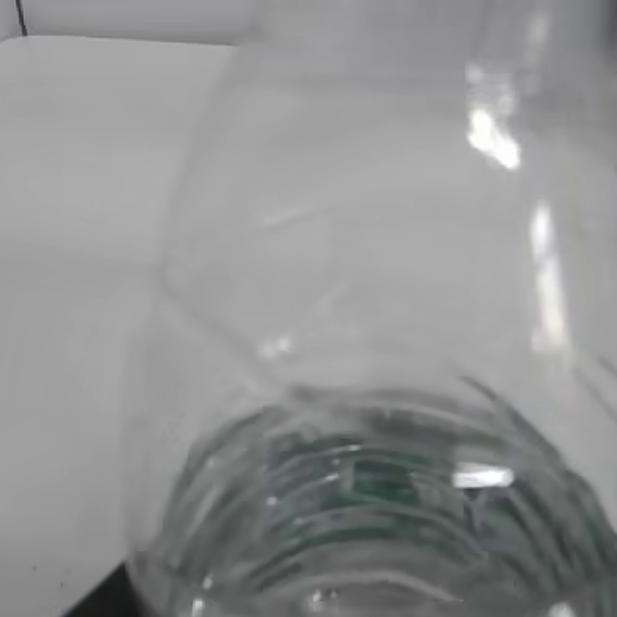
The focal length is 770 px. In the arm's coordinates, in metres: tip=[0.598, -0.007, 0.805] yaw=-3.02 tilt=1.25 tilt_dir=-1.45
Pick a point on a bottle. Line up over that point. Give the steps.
Bottle: at (411, 393)
Where the gripper would land: below the picture
Offset right in the picture ≈ 0.014 m
Offset up in the picture ≈ 0.133 m
Picture right, in the arm's axes = (cos(yaw), sin(yaw)) = (cos(-3.02), sin(-3.02)) = (-0.993, -0.121)
Picture up, in the arm's axes = (-sin(yaw), cos(yaw)) = (0.121, -0.993)
Move = offset right · picture right + offset up · picture up = 0.014 · (-0.993, -0.121) + 0.133 · (0.121, -0.993) = (0.002, -0.134) m
Goal = tip + move = (0.598, -0.007) + (0.002, -0.134) = (0.600, -0.141) m
Length of the move = √(0.002² + (-0.134)²) = 0.134 m
Lined up to begin with (within 0.02 m)? 0.134 ≥ 0.02, so no
